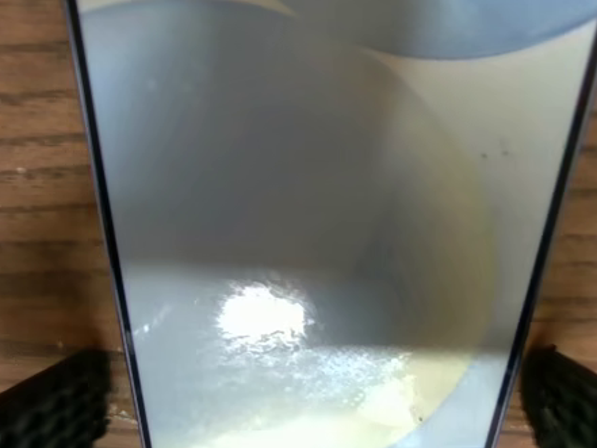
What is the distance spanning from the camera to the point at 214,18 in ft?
0.21

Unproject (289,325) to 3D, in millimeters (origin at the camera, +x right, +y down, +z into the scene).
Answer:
(-2, 20, 88)

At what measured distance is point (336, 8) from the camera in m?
0.07

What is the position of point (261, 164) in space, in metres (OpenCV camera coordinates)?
(-0.006, -0.010, 0.074)

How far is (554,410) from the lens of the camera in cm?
7.8

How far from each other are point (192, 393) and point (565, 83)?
0.09 meters

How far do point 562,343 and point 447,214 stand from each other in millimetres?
43

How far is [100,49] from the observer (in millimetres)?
69

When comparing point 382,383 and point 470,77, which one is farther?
point 382,383

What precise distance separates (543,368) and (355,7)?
0.237ft

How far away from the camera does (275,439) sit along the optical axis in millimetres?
102

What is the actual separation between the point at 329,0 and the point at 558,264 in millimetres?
65

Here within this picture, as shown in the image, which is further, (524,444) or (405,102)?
(524,444)

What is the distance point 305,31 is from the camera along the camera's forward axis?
0.216 ft

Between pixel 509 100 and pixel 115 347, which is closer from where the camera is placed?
pixel 509 100

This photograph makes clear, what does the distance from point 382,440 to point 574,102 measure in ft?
0.26

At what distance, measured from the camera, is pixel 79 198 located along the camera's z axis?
0.265 feet

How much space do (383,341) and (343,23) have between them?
0.196ft

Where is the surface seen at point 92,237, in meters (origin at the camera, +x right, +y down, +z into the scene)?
(-0.039, 0.003, 0.084)

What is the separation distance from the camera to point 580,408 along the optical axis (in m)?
0.07

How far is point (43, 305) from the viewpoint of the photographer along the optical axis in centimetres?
9.0
